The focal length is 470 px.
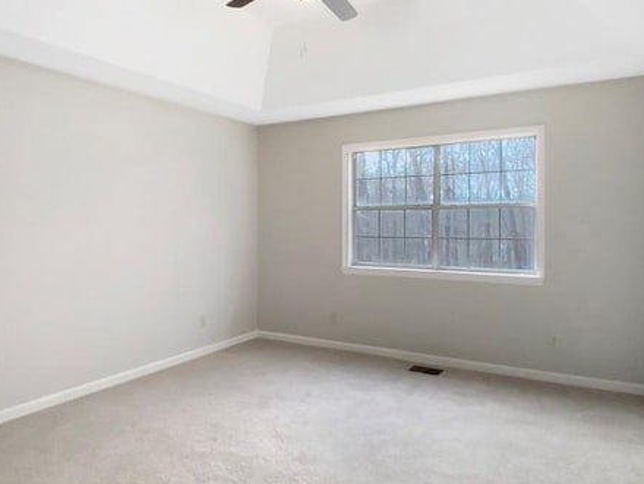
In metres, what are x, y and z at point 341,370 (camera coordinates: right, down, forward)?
(0.19, 1.17, 4.33)

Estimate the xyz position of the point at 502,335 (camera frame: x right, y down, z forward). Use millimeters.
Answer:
(1610, 829, 4156)

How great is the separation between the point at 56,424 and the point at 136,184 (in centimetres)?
198

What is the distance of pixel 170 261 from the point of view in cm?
459

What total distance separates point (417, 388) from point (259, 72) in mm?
3082

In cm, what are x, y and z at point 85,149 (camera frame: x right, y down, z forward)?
(-187, -74, 384)

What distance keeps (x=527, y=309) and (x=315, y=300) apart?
221cm

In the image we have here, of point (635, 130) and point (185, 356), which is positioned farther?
point (185, 356)

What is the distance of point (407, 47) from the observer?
3595mm

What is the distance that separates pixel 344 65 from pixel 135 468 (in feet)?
10.7

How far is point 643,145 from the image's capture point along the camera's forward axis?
3.53 m

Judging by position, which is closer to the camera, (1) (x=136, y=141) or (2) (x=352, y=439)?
(2) (x=352, y=439)

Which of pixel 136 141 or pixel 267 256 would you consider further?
pixel 267 256

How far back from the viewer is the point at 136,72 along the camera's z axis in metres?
3.57

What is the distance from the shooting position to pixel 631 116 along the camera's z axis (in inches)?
140

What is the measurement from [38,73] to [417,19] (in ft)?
9.10

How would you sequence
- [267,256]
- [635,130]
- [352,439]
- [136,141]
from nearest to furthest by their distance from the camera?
1. [352,439]
2. [635,130]
3. [136,141]
4. [267,256]

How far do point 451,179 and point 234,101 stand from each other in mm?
2190

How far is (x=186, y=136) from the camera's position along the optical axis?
4.69 m

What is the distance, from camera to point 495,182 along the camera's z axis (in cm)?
430

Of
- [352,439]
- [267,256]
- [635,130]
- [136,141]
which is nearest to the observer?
[352,439]

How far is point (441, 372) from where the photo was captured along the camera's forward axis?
13.9 ft

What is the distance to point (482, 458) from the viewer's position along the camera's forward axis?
8.80ft
